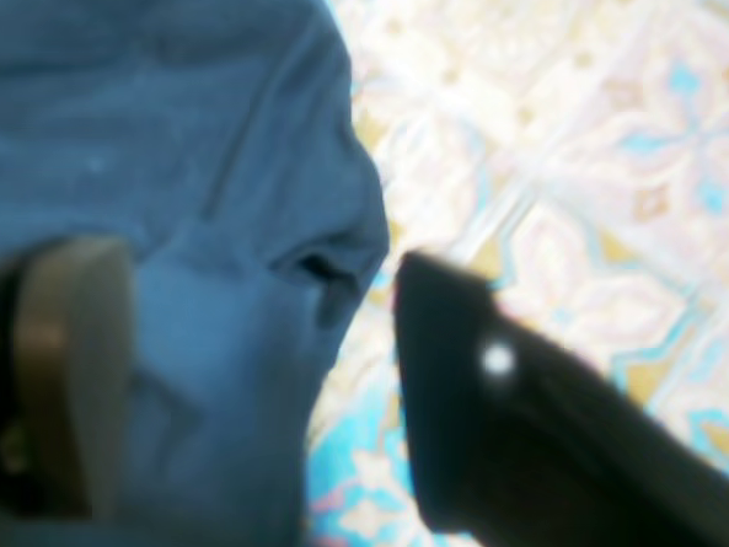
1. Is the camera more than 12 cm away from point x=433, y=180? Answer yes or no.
yes
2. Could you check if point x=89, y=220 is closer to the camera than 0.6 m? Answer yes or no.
yes
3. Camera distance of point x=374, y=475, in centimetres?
Estimated at 25.1 cm.
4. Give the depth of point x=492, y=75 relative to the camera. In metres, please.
Maybe 0.291 m.
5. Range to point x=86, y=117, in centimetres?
I'd say 25.0 cm.
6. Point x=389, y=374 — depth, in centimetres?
That's 25.4 cm.
